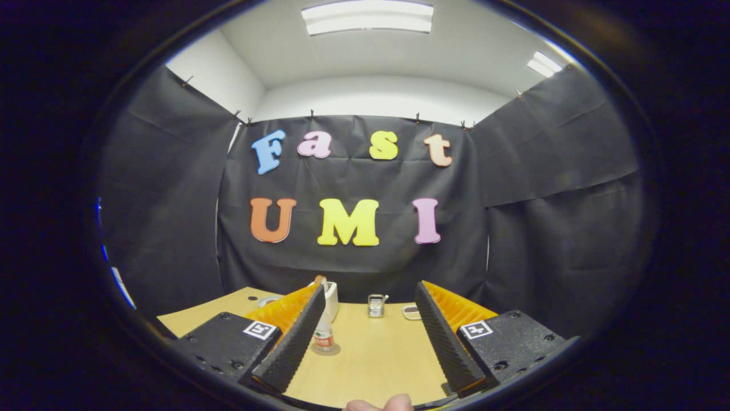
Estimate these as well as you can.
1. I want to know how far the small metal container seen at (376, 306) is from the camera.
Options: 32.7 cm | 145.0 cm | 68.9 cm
68.9 cm
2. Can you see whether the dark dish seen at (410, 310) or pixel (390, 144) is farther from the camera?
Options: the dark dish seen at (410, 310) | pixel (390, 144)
pixel (390, 144)
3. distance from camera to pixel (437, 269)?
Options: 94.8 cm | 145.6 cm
94.8 cm
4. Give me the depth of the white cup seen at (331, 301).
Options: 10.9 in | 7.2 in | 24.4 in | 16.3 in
24.4 in
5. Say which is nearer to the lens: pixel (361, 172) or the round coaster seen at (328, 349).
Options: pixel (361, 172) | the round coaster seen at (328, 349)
the round coaster seen at (328, 349)
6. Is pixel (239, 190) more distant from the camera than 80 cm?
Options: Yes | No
Yes
